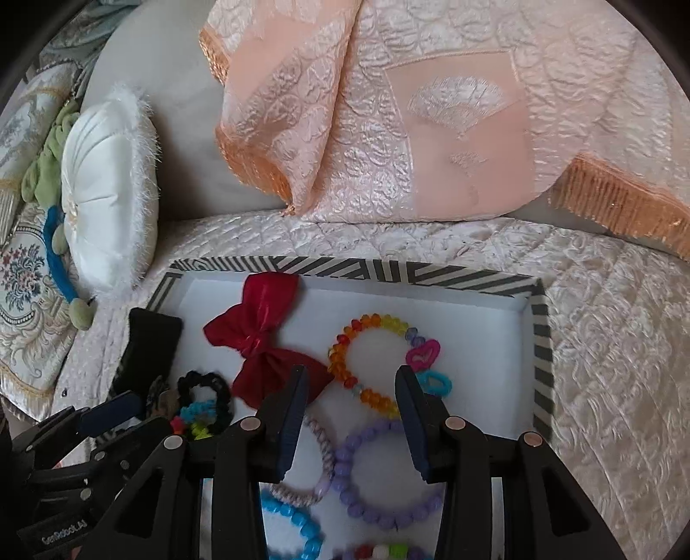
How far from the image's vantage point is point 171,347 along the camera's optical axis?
210mm

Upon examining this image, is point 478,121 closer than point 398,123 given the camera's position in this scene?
Yes

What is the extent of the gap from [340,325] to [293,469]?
4.00 inches

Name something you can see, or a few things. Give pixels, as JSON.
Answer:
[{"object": "rainbow bracelet", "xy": [345, 371]}]

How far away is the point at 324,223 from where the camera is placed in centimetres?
26.8

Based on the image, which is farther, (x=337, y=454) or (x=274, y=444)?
(x=337, y=454)

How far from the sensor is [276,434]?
0.246 ft

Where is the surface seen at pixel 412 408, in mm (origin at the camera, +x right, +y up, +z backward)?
(25, -39, -94)

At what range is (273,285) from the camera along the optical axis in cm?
19.2

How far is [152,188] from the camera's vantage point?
0.854 ft

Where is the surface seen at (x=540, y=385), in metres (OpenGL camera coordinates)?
(0.096, -0.040, -0.102)

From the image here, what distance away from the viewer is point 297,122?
0.19m

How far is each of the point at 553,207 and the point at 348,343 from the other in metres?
0.20

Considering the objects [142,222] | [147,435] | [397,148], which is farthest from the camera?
[142,222]

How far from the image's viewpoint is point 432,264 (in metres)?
0.15

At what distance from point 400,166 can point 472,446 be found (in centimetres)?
20.4

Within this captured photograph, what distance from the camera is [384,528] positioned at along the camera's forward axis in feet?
0.34

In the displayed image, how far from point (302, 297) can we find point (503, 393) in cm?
15.6
